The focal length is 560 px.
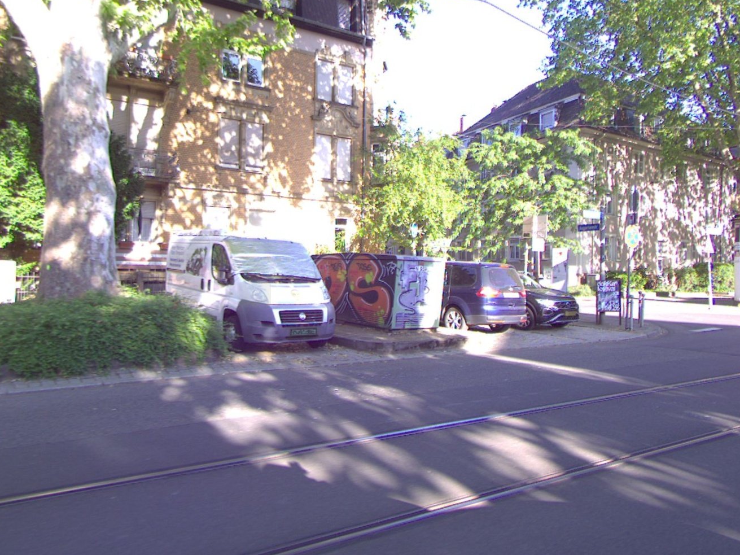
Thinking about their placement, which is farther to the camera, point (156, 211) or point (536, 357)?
point (156, 211)

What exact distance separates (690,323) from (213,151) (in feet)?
58.1

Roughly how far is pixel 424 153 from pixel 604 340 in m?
13.3

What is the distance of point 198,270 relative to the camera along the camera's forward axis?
11.1 meters

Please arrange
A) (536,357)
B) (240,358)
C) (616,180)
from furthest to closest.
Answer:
1. (616,180)
2. (536,357)
3. (240,358)

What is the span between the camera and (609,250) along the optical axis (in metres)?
39.8

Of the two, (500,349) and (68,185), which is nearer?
(68,185)

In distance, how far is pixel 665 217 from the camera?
44.1m

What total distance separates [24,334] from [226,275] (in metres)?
3.69

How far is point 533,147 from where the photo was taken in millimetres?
31748

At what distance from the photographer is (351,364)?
9121 mm

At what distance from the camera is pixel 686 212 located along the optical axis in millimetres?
45781

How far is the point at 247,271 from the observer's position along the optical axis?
10156 mm

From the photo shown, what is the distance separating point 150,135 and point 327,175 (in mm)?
8209

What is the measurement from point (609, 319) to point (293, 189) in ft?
44.7

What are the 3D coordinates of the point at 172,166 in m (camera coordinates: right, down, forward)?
(-7.84, -4.24, 21.26)

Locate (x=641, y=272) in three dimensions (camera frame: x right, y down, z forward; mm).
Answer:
(19162, -357, 42115)

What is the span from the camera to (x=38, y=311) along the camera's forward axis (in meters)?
7.24

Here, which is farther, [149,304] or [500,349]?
[500,349]

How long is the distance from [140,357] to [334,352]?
11.3ft

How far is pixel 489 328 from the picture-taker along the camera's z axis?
14.5m

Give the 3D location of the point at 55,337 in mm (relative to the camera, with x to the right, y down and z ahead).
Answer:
(-4412, 819, 7384)

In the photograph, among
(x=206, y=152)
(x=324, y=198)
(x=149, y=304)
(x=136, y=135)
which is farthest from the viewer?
(x=324, y=198)
